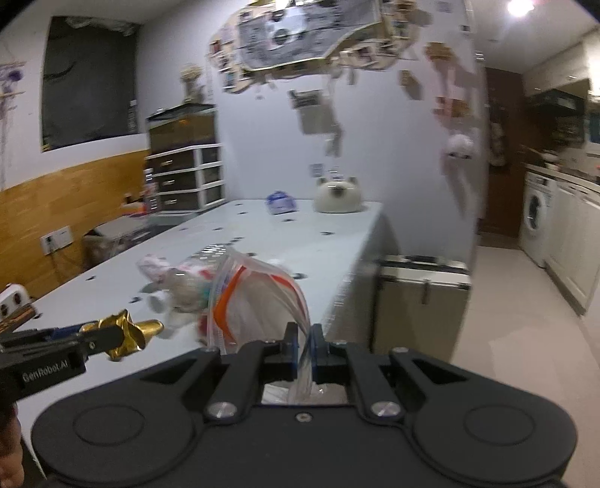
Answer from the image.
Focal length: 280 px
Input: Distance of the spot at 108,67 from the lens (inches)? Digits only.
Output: 39.9
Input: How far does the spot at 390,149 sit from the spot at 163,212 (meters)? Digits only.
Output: 1.040
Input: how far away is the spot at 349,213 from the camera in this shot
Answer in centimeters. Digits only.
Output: 94.0
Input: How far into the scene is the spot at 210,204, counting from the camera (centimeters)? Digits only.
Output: 120.2
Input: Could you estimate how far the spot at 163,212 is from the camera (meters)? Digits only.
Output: 1.184
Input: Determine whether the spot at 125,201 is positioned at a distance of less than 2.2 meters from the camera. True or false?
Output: True.
